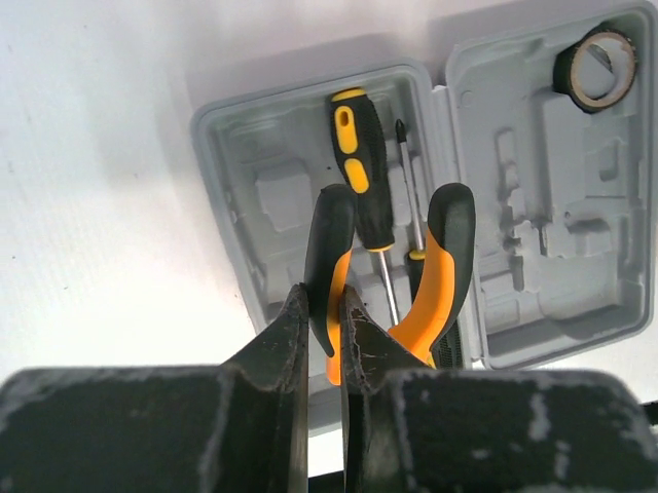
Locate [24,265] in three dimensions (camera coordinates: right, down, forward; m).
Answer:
(-0.166, 0.010, 0.214)

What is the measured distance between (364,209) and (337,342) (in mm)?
84

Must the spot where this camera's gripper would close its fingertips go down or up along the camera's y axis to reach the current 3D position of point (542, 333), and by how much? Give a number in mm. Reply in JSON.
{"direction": "down", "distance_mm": 39}

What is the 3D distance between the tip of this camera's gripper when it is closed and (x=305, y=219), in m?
0.072

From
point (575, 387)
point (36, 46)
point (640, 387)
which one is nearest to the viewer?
point (575, 387)

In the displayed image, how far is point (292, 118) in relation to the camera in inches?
8.25

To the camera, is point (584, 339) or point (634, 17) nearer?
point (634, 17)

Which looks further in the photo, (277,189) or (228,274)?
(228,274)

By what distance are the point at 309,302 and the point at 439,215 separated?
0.168 ft

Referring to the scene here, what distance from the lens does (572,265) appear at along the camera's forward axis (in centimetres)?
26.2

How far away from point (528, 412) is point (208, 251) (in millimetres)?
214

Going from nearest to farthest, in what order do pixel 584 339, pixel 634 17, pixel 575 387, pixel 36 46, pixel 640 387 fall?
pixel 575 387
pixel 36 46
pixel 634 17
pixel 584 339
pixel 640 387

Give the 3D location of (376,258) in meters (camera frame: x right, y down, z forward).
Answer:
(0.026, 0.006, 0.230)

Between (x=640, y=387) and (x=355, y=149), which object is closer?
(x=355, y=149)

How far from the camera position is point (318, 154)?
217 millimetres

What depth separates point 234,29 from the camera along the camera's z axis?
199 mm

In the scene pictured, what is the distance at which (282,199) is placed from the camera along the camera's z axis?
207 mm

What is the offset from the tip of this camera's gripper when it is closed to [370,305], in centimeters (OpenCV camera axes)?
(2.5, 1.5, 8.4)

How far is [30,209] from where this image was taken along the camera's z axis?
206 millimetres

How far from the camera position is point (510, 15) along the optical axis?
217 mm

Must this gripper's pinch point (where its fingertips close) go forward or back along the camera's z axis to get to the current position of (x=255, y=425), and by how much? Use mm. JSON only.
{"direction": "back", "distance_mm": 99}

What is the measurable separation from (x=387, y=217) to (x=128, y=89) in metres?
0.147

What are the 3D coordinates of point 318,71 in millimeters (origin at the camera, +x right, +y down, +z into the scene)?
(-7, -93, 210)

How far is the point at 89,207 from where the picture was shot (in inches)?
8.30

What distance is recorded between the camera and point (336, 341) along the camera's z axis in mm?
151

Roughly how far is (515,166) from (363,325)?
175 millimetres

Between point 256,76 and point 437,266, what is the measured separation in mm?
141
